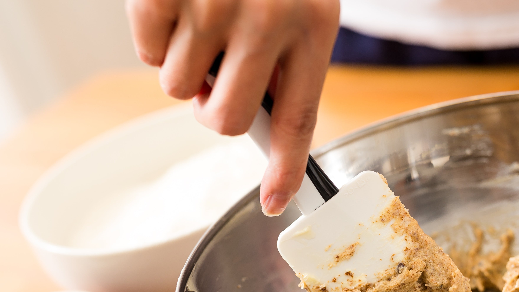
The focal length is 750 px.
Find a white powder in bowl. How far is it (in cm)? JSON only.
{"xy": [173, 199], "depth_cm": 43.9}
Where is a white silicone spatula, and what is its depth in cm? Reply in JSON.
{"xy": [356, 263], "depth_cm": 32.9}
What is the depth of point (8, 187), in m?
0.585
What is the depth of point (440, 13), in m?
0.507
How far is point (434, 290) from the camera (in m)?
0.334
